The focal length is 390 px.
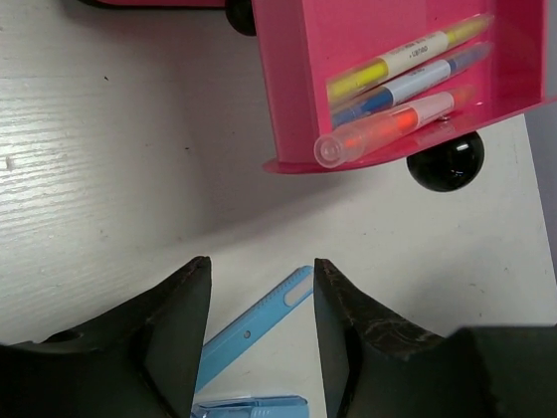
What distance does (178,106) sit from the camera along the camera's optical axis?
0.762ft

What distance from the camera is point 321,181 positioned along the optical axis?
29.8 cm

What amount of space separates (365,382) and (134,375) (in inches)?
1.68

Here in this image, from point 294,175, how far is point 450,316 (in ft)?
0.771

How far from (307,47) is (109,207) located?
0.428 ft

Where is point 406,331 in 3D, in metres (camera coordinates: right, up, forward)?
(0.025, -0.024, 0.077)

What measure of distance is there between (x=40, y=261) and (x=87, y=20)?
0.415 feet

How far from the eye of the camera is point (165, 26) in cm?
23.3

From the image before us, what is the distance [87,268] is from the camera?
0.194 metres

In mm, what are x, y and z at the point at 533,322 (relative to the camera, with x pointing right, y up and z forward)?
(340, -152, 512)

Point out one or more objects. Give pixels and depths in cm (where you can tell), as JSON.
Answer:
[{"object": "blue marker", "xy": [411, 80], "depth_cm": 19.2}, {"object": "orange-pink marker", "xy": [387, 128], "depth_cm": 15.6}, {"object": "yellow marker", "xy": [407, 55], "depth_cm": 19.1}, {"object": "pen", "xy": [367, 135]}]

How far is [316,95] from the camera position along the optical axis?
14.3cm

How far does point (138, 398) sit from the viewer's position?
7.4 centimetres

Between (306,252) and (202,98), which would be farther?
(306,252)

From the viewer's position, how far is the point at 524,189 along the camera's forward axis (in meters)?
0.529

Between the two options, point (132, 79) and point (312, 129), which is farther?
point (132, 79)

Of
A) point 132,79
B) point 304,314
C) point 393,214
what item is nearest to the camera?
point 132,79

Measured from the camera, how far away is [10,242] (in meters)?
0.175
